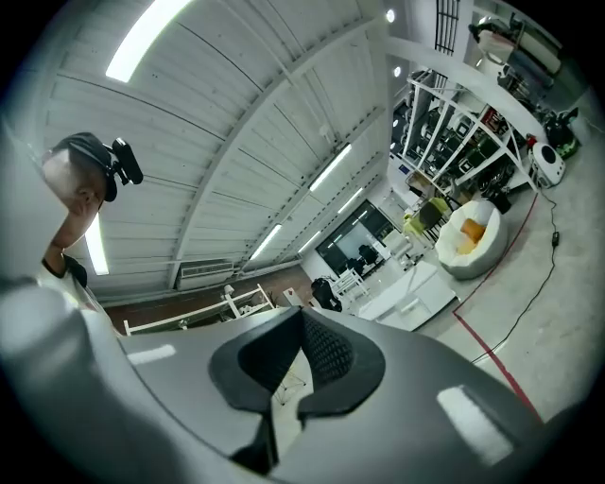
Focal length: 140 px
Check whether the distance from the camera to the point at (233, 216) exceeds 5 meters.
no

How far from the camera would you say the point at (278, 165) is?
2.27 meters

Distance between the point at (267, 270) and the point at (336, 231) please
2.88 meters

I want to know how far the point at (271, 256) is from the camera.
5.24 meters

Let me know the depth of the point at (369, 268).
4.75 meters

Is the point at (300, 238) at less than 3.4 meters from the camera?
no

